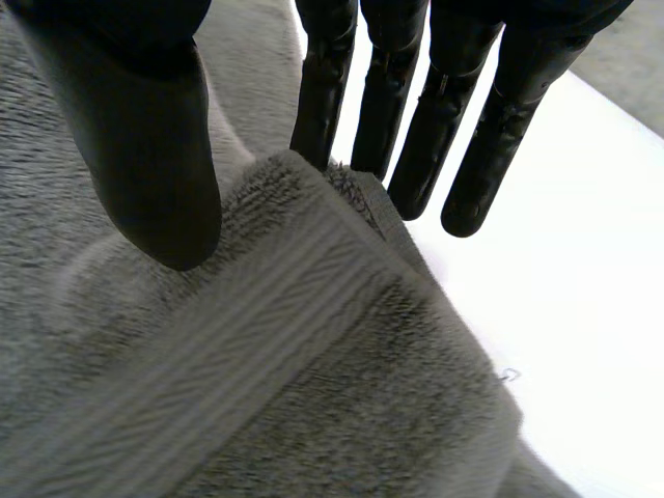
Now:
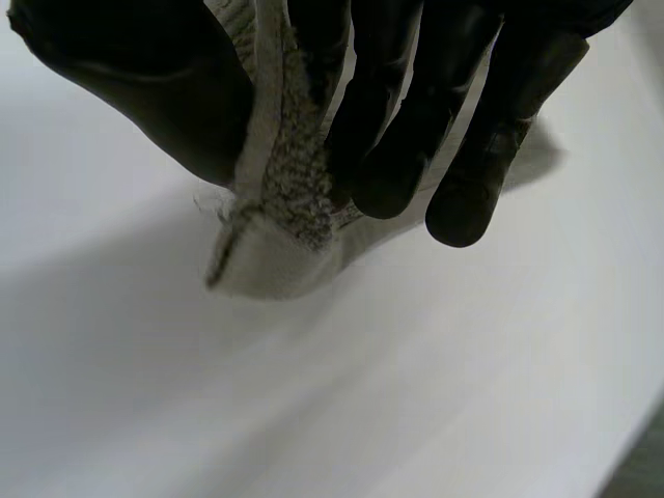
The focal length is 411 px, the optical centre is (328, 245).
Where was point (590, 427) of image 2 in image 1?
out of view
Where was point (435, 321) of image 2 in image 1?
out of view
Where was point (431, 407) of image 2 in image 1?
out of view
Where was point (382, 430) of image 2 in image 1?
out of view
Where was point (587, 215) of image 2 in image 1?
out of view
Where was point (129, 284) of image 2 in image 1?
out of view
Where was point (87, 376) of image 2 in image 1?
out of view
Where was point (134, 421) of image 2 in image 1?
out of view
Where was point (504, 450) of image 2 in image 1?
out of view
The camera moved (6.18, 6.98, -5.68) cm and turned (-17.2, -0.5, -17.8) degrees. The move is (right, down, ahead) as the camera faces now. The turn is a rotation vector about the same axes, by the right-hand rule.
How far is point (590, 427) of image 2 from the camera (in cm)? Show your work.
Match in image 1: out of view, so can't triangulate
Depth ≈ 34.7 cm
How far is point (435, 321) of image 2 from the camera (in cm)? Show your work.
Match in image 1: out of view, so can't triangulate
Depth ≈ 28.6 cm
